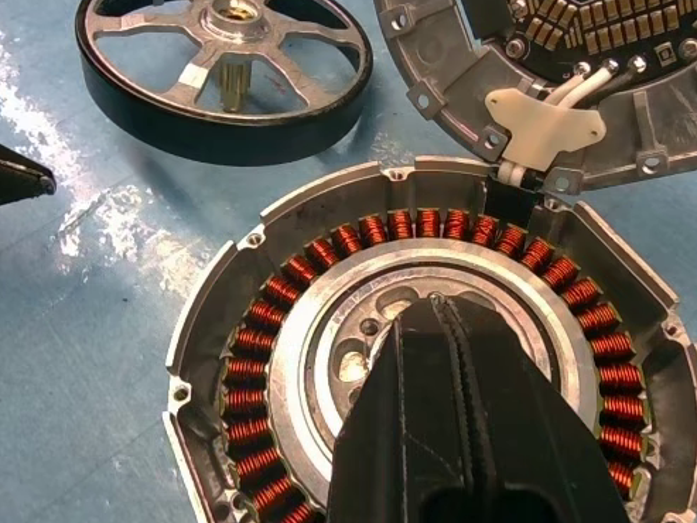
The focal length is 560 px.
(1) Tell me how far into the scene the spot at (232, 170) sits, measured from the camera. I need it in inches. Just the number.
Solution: 7.0
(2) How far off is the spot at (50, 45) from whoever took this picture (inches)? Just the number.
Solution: 8.7
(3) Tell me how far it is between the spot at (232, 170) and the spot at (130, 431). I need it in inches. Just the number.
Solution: 3.3
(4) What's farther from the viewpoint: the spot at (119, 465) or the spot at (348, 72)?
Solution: spot at (348, 72)
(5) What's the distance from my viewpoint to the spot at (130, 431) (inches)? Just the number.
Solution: 5.4
